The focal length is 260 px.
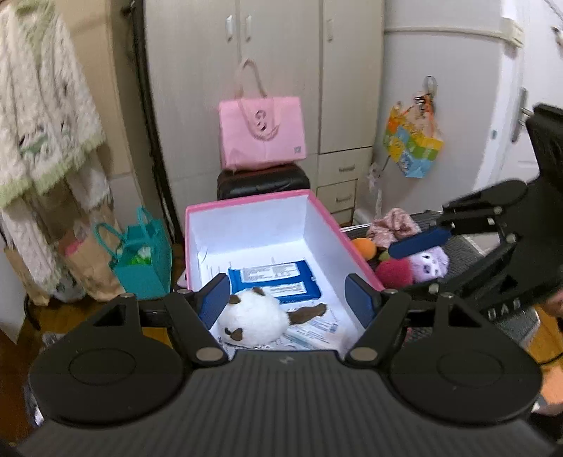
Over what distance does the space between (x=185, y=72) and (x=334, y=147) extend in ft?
2.543

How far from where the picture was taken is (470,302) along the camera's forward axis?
109 millimetres

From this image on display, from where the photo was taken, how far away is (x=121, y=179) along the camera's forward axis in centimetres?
104.0

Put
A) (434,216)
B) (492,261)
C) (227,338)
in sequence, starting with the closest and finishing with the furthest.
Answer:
(492,261) → (227,338) → (434,216)

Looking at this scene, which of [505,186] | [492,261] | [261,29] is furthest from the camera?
[261,29]

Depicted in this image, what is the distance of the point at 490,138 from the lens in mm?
657

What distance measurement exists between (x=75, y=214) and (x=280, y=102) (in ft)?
3.484

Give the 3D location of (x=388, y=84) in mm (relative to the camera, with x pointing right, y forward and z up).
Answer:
(518, 1112, 664)

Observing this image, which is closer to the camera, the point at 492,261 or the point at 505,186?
the point at 492,261

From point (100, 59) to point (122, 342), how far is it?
3.805 ft

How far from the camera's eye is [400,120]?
38.02 inches

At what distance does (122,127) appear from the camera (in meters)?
0.916

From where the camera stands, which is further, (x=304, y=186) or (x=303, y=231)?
(x=304, y=186)

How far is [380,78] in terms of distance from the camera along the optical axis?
43.98 inches

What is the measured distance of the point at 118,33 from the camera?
2.410 ft

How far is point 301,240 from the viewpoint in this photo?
49.0cm

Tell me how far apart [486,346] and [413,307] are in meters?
0.042

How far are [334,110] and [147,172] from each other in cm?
95.8

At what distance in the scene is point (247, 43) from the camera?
83.4cm

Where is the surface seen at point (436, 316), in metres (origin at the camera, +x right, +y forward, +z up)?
(0.054, 0.077, -0.036)

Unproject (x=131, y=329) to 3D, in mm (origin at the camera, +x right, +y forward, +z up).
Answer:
(-45, 62, -33)

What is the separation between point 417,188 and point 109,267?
1.373 m
